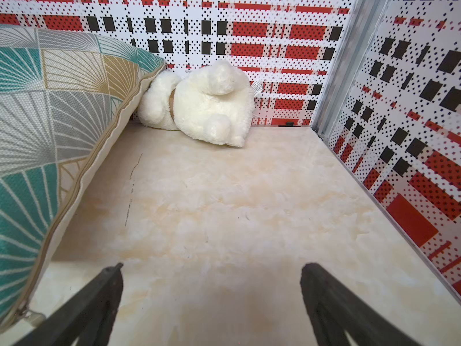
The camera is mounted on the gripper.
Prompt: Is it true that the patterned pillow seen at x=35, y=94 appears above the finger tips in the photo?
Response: yes

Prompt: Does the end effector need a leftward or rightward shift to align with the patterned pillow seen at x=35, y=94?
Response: left

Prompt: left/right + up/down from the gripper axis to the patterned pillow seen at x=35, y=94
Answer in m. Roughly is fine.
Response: left 0.16, then up 0.07

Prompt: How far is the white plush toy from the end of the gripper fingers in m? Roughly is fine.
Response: 0.29

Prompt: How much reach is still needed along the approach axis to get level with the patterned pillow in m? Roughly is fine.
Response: 0.12

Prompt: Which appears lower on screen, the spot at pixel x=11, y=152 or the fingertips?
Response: the fingertips

